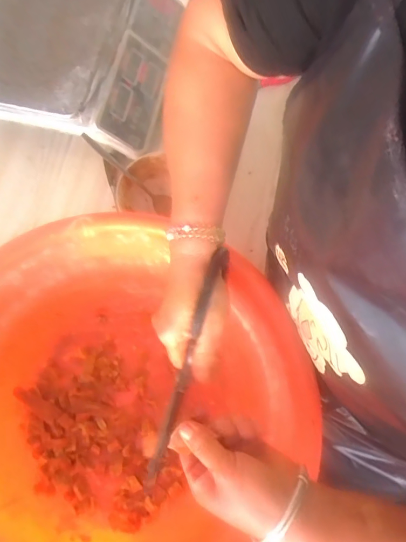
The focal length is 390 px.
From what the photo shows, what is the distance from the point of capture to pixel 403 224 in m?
0.157

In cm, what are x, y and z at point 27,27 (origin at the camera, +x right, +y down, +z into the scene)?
(-28.5, -39.3, 62.9)

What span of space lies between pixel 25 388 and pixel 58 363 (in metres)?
0.053

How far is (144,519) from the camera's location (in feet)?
1.612

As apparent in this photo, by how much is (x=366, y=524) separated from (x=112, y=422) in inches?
13.48

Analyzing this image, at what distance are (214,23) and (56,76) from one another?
391 mm

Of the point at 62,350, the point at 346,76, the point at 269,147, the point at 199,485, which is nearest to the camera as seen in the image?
the point at 346,76

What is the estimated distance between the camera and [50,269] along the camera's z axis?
0.488 meters

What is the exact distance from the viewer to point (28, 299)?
0.511m

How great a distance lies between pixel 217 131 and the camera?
14.17 inches

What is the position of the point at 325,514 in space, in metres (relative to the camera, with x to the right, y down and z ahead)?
(0.092, 0.184, 0.294)

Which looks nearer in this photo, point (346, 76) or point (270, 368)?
point (346, 76)

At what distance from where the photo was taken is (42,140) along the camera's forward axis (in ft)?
2.159

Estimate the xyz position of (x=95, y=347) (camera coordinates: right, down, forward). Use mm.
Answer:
(-163, 115, 584)

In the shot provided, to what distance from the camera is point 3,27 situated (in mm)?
624

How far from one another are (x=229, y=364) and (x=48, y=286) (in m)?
0.268

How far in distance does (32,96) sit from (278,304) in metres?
0.495

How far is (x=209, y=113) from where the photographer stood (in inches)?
14.00

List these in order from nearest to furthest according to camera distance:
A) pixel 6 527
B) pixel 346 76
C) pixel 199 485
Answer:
1. pixel 346 76
2. pixel 199 485
3. pixel 6 527

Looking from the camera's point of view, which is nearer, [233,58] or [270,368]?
[233,58]

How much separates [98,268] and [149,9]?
0.492m

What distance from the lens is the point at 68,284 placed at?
20.69 inches
